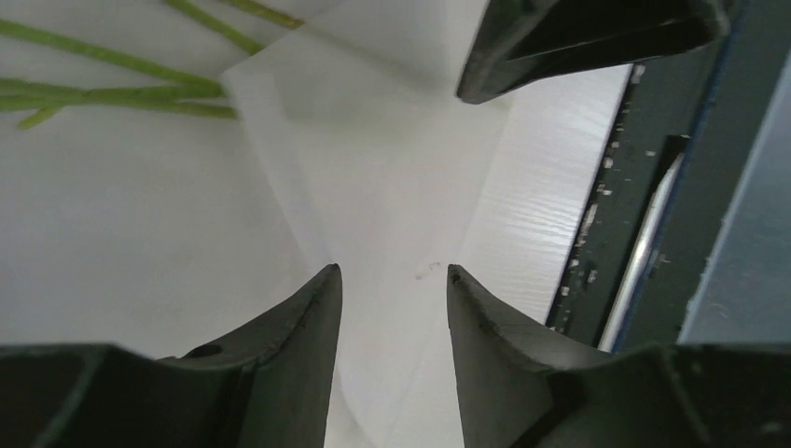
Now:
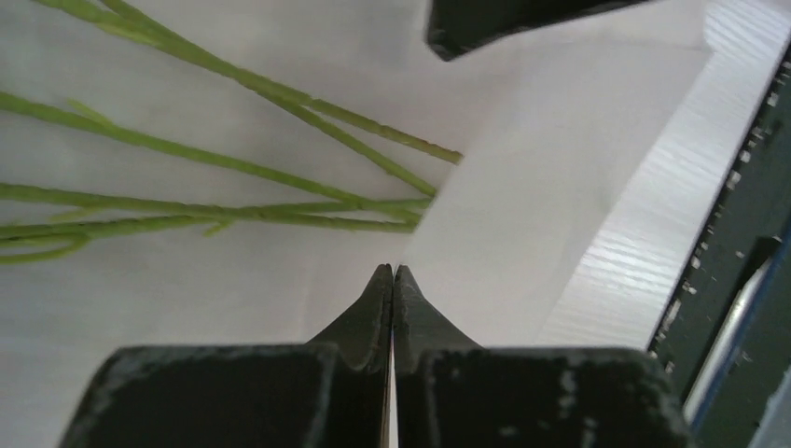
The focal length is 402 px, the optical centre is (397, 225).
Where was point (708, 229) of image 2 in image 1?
[618, 127]
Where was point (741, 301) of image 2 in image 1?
[656, 203]
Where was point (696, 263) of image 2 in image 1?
[609, 164]
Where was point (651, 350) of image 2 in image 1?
[573, 258]
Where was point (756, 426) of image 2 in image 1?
[679, 329]
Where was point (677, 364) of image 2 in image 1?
[600, 271]
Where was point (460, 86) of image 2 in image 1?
out of view
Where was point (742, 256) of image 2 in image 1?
[653, 155]
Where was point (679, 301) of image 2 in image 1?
[596, 205]
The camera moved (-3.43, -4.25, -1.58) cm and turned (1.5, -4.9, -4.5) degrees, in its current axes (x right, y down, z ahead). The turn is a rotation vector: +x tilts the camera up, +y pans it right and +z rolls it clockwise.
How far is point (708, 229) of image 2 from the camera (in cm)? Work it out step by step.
Match in image 1: (618, 127)
Lens distortion: small
Corrected for the turn = (618, 127) rotated by (-1.5, 4.9, 4.5) degrees = (671, 153)
Shift in y = 153 - 229 = -76 px
Pixels from centre = 153 - 225 = -72 px
Depth = (focal length * move down - pixels from centre * move ahead) / shift = (402 * (-4.25) - (-72) * (-1.58)) / (-76) = (-1708.5 - 113.76) / (-76) = -1822.26 / (-76) = 24.0 cm
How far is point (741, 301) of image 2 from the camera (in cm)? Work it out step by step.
Match in image 1: (656, 203)
Lens distortion: small
Corrected for the turn = (656, 203) rotated by (-1.5, 4.9, 4.5) degrees = (708, 236)
Shift in y = 236 - 301 = -65 px
Pixels from centre = 236 - 225 = 11 px
Depth = (focal length * move down - pixels from centre * move ahead) / shift = (402 * (-4.25) - 11 * (-1.58)) / (-65) = (-1708.5 - (-17.38)) / (-65) = -1691.12 / (-65) = 26.0 cm
